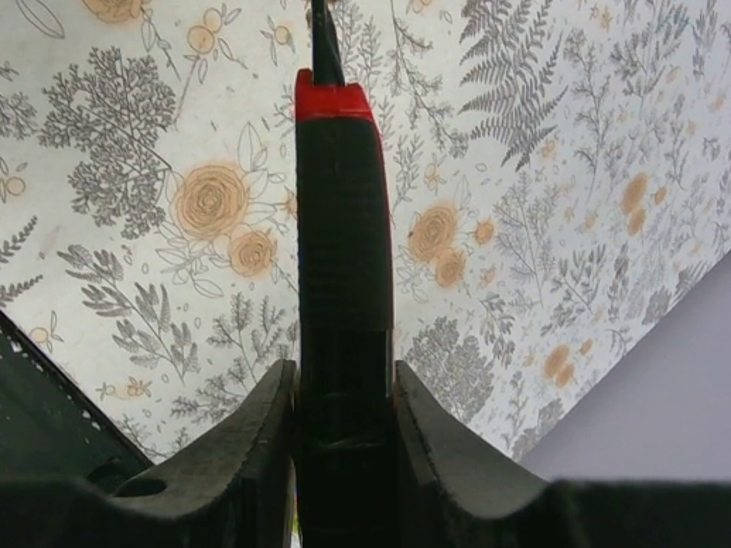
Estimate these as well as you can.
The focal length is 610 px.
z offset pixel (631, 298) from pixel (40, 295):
16.3 inches
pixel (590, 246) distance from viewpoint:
22.8 inches
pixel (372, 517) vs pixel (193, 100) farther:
pixel (193, 100)
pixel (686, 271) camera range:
29.9 inches
